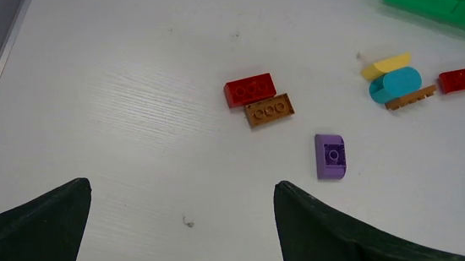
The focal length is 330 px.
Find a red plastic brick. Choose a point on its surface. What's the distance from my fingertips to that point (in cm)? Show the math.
Where the fingertips would meet: pixel (179, 186), depth ≈ 14.9 cm
Red plastic brick: pixel (243, 92), depth ≈ 43.9 cm
Ahead = object depth - fingertip depth = 43.9 - 14.9 = 29.0 cm
Right of the fingertips ≈ 7.3 cm
Down from the fingertips ≈ -9.2 cm
Distance = √(ahead² + right² + down²) = √(29.0² + 7.3² + (-9.2)²) = 31.3 cm
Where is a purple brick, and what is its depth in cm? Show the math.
Location: (329, 145)
Edges: (329, 135), (332, 179)
Span in the image = √((332 - 329)² + (179 - 135)²) = 44 px
Physical span ≈ 5.9 cm
Distance from the camera = focal length × physical span / span in the image = 330 × 5.9 / 44 = 44.3 cm
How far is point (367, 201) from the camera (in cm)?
45.3
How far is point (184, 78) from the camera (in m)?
0.452
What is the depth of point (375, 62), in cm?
46.0
